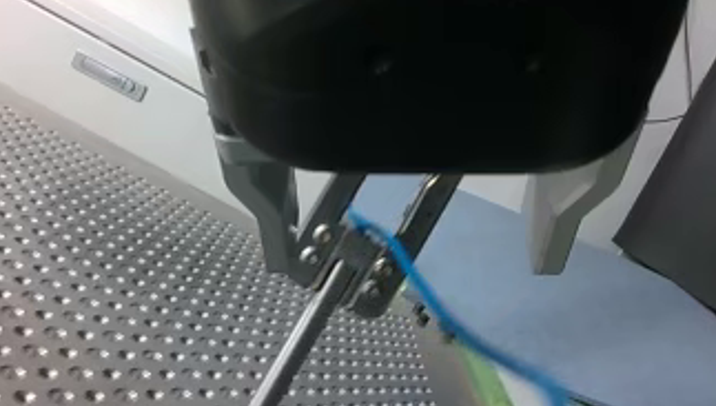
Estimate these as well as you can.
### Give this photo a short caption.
Robot gripper above a perforated metal surface

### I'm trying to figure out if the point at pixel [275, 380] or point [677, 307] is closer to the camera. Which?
the point at pixel [275, 380]

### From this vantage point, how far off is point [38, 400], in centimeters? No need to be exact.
25 cm

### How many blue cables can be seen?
There is one blue cable.

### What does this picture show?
A black robot gripper with grey fingers is seen over a perforated metal surface, with a metal rod, a bracket with screws and a blue cable beneath it.

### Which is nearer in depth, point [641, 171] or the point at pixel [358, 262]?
the point at pixel [358, 262]

